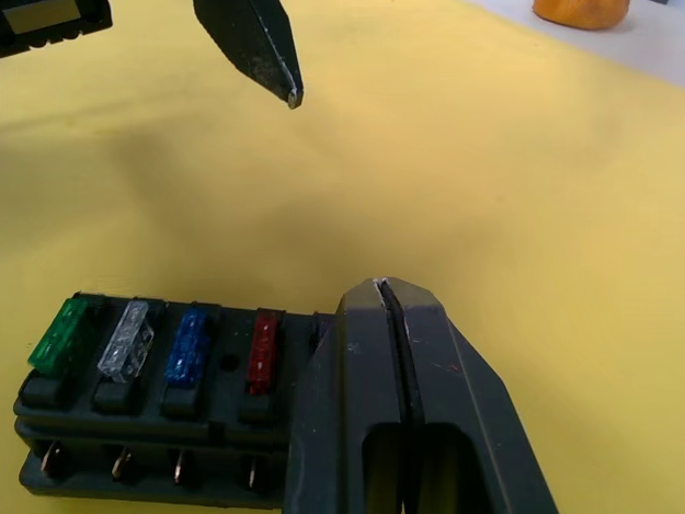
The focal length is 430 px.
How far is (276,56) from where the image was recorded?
113 mm

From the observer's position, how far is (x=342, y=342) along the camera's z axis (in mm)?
70

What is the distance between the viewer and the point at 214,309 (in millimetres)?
116

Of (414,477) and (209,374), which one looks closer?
(414,477)

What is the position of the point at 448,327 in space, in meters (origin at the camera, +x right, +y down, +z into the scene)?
(0.018, 0.012, 0.072)

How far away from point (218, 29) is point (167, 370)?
0.104m

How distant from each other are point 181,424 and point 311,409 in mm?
49

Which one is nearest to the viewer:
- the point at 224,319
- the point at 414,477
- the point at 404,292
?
the point at 414,477

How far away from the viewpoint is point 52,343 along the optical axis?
0.098m

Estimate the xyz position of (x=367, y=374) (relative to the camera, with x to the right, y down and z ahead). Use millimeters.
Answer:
(4, 17, 62)

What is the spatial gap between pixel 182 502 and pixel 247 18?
0.420 feet

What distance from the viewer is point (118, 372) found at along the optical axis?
0.095 m

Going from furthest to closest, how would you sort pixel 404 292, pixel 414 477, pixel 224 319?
pixel 224 319, pixel 404 292, pixel 414 477

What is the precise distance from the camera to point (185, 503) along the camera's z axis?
0.107 m

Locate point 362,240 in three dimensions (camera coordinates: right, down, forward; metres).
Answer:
(0.008, -0.007, 0.173)

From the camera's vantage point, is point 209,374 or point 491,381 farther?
point 209,374

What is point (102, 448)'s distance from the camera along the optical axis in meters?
0.098

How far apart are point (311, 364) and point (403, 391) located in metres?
0.018

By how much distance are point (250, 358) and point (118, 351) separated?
0.030 meters

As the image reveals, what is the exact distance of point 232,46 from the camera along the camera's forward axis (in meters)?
0.131

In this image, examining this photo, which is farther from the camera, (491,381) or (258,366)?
(258,366)

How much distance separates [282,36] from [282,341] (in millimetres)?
81

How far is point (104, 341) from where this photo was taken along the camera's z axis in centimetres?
10.8
